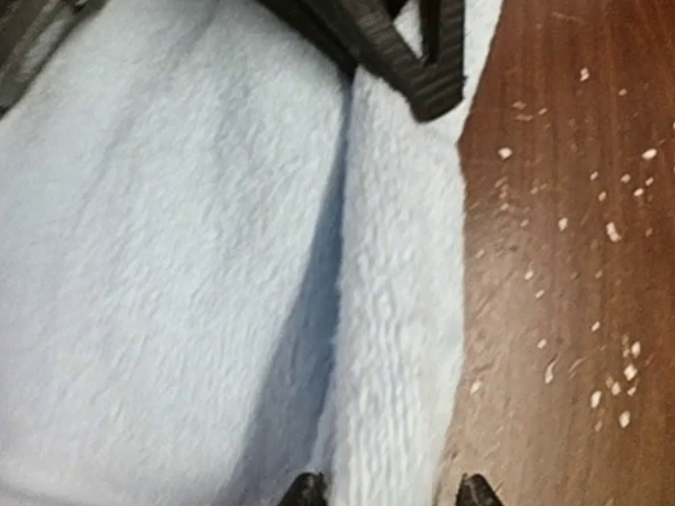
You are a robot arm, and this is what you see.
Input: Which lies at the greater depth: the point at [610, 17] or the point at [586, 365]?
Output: The point at [610, 17].
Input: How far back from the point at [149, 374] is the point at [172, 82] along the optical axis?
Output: Around 2.3 cm.
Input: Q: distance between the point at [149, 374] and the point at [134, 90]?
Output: Around 7.0 cm.
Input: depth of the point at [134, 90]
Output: Around 12.0 cm.
